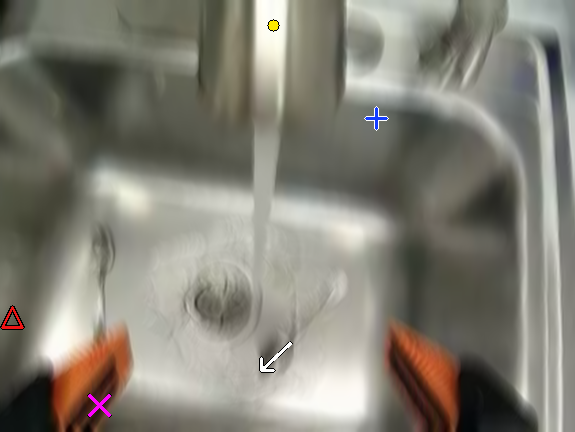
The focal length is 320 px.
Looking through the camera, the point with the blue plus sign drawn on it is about 36.2 centimeters away.
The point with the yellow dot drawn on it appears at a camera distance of 10.4 centimeters.
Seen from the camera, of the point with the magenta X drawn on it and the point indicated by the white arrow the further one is the point indicated by the white arrow.
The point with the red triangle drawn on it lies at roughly 37.3 centimeters from the camera.
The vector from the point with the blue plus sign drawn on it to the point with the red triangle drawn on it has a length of 50.2 centimeters.
